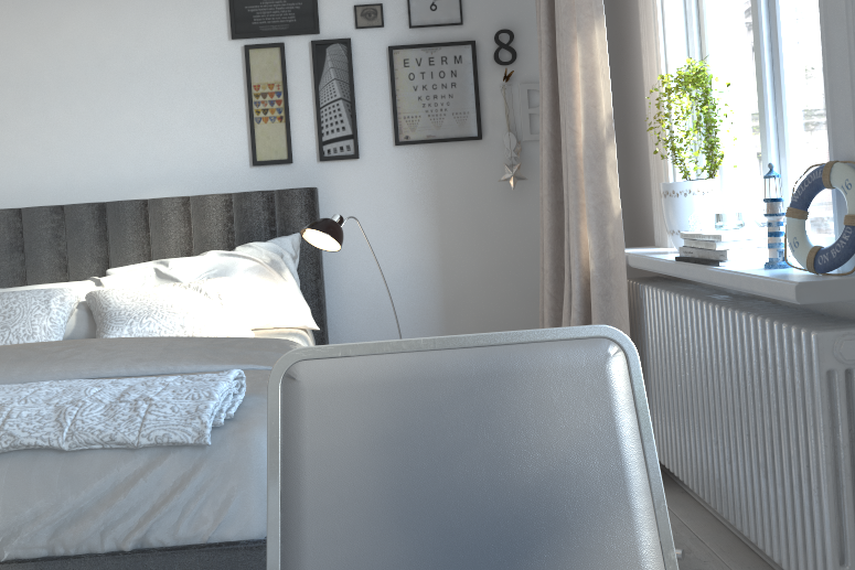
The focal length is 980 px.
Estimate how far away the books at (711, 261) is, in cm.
245.3
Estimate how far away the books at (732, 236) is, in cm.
245.2
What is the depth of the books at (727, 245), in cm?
245.7
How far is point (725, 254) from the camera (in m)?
2.454
